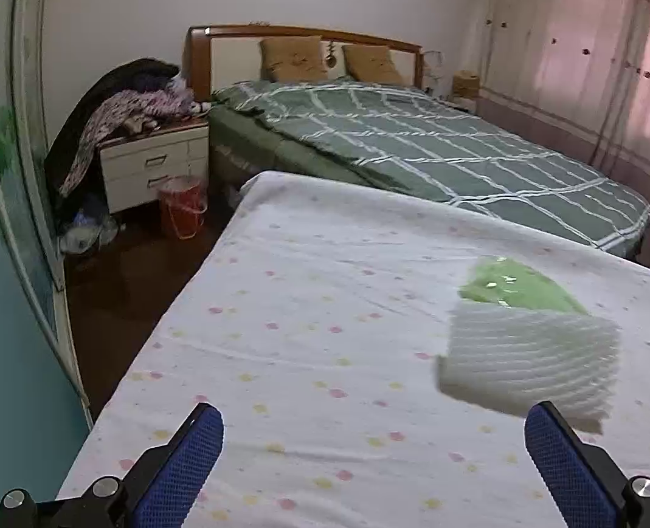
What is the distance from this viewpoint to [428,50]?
9.409ft

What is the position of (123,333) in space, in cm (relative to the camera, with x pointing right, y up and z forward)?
(-77.0, -24.0, 125.4)

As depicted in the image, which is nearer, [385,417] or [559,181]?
[385,417]

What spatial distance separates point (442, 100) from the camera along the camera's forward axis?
323.9cm

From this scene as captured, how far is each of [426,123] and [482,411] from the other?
1.996 metres

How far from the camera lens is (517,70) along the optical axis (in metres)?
2.712

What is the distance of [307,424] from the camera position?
220 mm

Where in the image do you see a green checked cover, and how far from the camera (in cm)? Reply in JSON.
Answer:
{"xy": [433, 147], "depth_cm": 151.8}

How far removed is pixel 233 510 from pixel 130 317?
1363mm

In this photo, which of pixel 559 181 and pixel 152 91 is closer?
pixel 559 181

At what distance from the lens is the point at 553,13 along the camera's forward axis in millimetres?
2247

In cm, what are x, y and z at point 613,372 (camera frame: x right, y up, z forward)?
(22.9, -8.1, 22.4)

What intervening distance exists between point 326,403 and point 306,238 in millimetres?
207

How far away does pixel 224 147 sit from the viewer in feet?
5.862

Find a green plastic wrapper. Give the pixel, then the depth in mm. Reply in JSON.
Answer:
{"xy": [518, 287], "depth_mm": 315}

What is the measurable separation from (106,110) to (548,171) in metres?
2.192

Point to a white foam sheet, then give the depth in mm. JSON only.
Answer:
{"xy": [531, 375], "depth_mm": 236}

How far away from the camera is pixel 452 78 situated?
3216mm

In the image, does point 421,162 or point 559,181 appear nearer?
point 421,162

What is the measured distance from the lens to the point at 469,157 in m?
1.479
